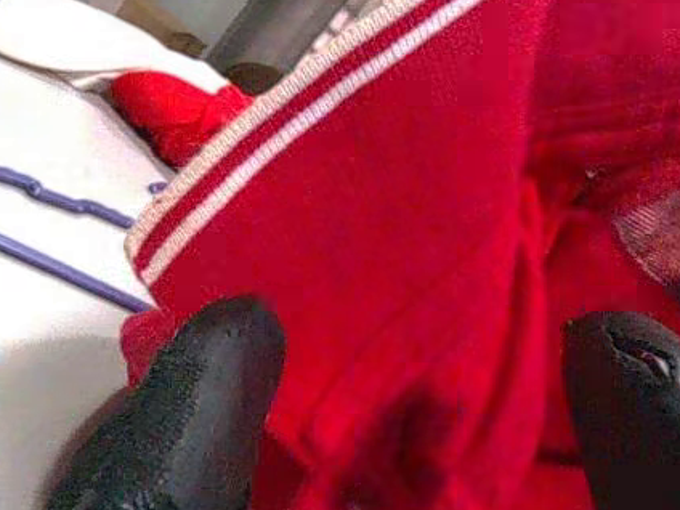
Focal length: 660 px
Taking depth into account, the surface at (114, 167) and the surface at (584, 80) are 13.6 inches apart.
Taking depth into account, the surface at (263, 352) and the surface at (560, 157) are 3.9 inches apart.
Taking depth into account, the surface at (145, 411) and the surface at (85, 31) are 21.5 inches apart.
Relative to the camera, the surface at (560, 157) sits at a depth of 6.2 inches.
